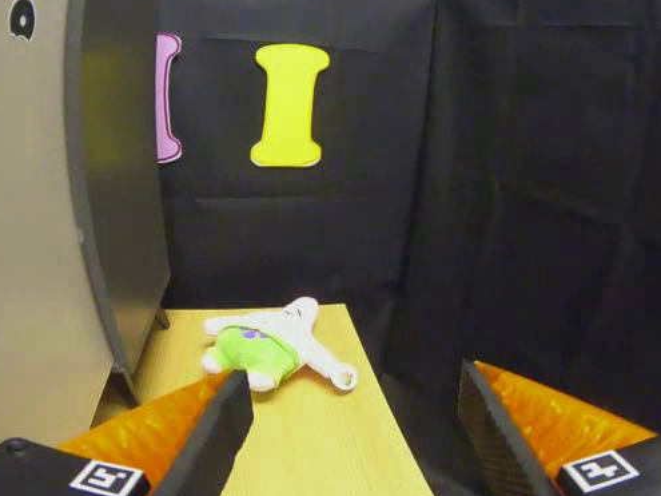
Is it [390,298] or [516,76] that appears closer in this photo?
[516,76]

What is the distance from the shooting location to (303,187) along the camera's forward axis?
94.9cm

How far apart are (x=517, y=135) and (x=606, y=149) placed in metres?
0.20

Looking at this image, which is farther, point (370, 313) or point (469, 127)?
point (370, 313)

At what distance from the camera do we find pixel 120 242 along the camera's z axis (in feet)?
1.61

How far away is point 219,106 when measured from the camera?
32.00 inches

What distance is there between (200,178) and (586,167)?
0.75 m

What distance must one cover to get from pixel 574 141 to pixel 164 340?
82.8 centimetres

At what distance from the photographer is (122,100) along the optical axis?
46.0 centimetres

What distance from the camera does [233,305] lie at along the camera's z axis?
1.03 metres

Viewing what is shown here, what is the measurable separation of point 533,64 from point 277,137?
0.55 meters

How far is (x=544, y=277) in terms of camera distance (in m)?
0.73

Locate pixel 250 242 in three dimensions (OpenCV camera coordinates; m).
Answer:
(-0.183, -0.011, 0.971)

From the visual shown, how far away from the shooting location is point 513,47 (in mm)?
684

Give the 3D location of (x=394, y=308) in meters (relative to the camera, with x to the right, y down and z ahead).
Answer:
(0.175, 0.193, 1.176)

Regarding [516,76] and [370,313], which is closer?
[516,76]

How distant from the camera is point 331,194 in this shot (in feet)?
3.20

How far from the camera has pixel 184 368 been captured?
0.67 m

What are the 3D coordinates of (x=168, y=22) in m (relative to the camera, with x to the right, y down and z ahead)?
(-0.334, -0.494, 0.701)

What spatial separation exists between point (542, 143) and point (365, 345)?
2.632 ft

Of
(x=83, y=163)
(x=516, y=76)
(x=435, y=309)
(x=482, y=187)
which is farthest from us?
(x=435, y=309)

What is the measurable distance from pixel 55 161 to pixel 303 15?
0.66m

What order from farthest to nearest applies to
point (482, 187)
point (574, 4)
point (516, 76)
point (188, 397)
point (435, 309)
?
point (435, 309) → point (482, 187) → point (516, 76) → point (574, 4) → point (188, 397)
